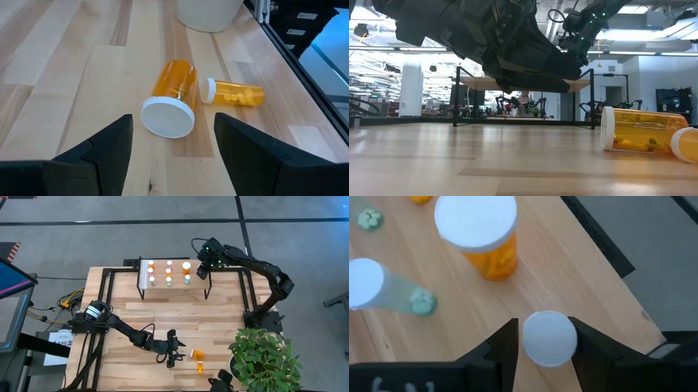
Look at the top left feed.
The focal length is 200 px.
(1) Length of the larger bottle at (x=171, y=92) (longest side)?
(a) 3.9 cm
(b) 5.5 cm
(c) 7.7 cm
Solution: (c)
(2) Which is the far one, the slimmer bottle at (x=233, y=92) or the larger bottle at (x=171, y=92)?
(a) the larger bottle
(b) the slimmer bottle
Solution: (b)
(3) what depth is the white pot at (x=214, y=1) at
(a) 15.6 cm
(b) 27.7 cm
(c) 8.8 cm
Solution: (b)
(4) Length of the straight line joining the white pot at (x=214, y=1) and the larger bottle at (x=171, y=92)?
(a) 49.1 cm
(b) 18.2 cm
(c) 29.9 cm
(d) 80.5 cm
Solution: (b)
